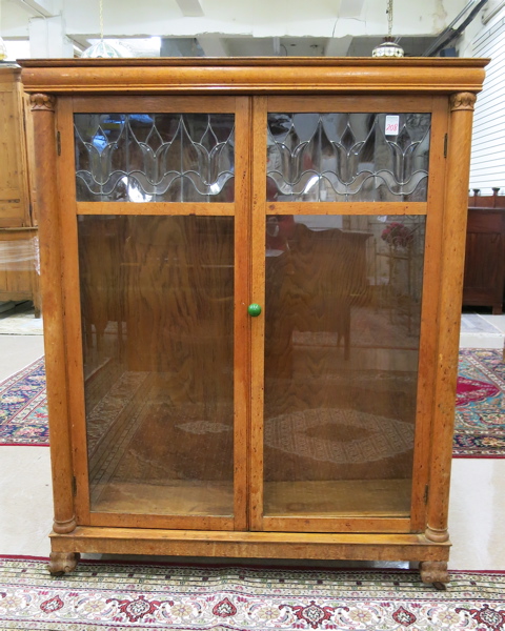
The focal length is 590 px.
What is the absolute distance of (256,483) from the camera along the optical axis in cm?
183

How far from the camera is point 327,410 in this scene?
6.25 ft

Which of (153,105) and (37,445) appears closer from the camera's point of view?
(153,105)

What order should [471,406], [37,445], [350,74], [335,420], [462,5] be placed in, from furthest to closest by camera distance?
1. [462,5]
2. [471,406]
3. [37,445]
4. [335,420]
5. [350,74]

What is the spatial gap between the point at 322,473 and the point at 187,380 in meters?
0.54

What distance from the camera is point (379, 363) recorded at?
1.88 metres

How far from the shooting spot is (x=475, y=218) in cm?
625

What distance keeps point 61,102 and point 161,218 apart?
0.43 meters

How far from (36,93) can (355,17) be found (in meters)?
7.74

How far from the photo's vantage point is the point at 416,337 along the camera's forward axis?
1784mm

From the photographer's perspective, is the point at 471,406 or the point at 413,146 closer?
the point at 413,146

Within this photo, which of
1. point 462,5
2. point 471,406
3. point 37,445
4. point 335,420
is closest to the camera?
point 335,420

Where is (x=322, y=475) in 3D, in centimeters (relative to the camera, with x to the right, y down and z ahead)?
(23, 53, 193)

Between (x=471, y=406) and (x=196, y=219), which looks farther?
(x=471, y=406)

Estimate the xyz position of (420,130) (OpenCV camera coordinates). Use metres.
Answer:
(0.48, -0.53, 1.69)

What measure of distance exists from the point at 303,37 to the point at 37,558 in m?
9.14

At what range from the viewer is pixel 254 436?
1817 millimetres

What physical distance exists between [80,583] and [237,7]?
27.6 ft

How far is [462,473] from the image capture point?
2.64 m

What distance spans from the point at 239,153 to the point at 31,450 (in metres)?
1.94

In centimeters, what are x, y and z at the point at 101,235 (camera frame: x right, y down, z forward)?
(-47, -25, 182)

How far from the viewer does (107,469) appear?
1.93 meters

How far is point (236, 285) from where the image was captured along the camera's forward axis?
5.80 feet
